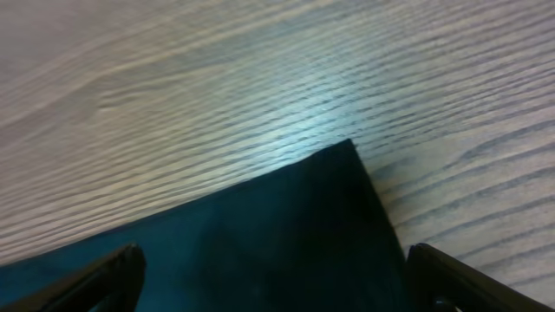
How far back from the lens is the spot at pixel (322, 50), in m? Its depth is about 0.149 m.
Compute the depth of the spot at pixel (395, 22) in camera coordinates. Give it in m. That's 0.142 m.
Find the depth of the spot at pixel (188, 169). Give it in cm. It's about 15.9 cm away.
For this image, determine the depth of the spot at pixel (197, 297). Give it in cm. 15.4 cm or so.
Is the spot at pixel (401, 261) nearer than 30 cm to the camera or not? Yes
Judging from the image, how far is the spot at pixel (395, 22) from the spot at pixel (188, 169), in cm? Looks like 13.5 cm.
